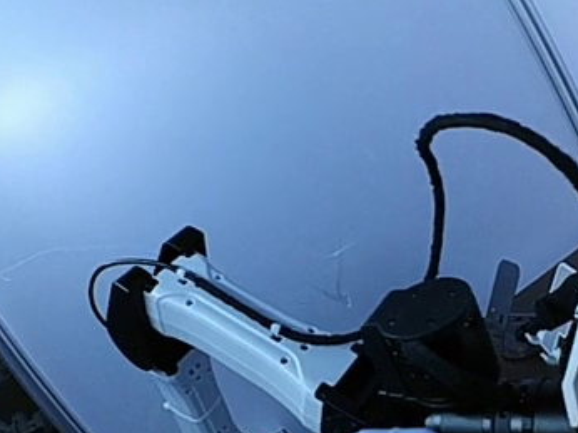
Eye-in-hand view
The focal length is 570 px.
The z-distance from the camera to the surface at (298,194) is 87 centimeters.
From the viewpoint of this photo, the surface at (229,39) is 83 centimeters away.
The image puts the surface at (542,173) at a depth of 91 centimeters.
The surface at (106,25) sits 81 centimeters from the camera.
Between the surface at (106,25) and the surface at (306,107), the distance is 34 centimeters.
